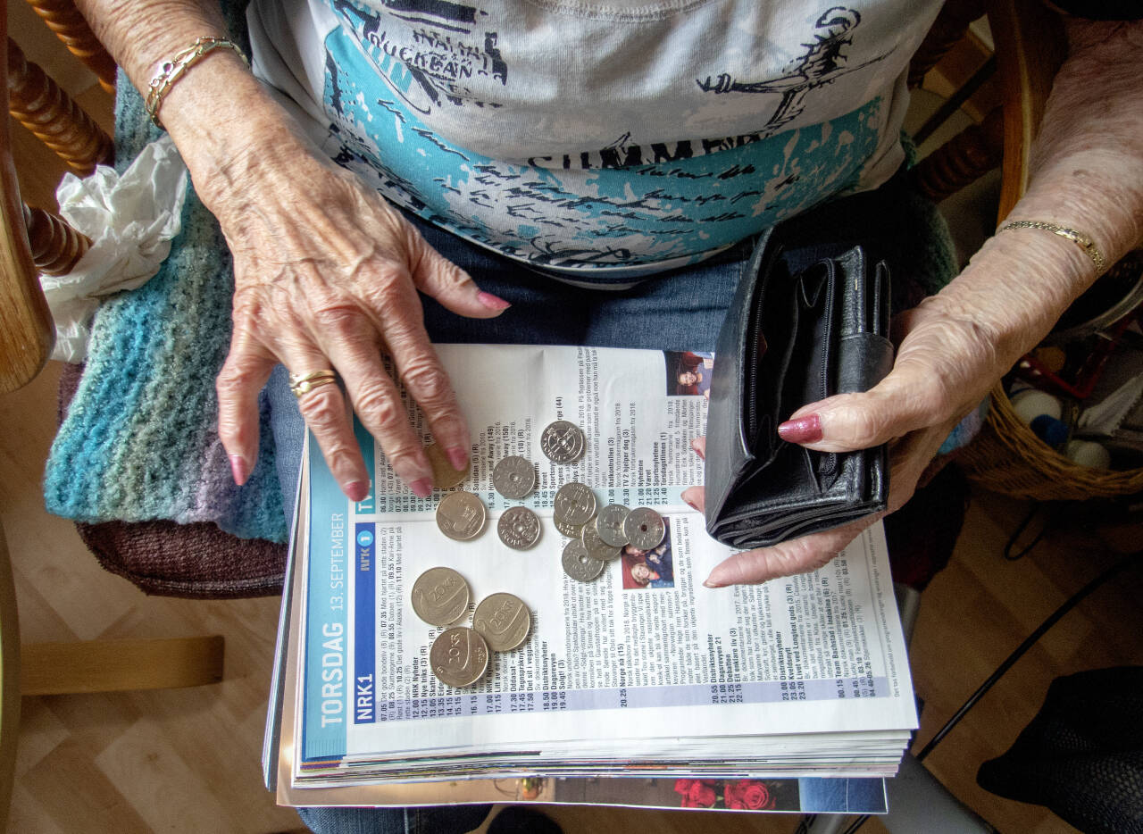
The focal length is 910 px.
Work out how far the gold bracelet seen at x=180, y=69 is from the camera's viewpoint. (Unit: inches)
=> About 16.6 in.
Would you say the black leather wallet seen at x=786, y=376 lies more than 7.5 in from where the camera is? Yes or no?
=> Yes.
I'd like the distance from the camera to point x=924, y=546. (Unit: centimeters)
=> About 56.1 cm.
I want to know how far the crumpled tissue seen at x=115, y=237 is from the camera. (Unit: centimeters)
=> About 46.0 cm.
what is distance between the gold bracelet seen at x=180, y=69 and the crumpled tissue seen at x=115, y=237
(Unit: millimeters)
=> About 94 mm.
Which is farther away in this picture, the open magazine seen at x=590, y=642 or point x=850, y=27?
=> The open magazine seen at x=590, y=642.
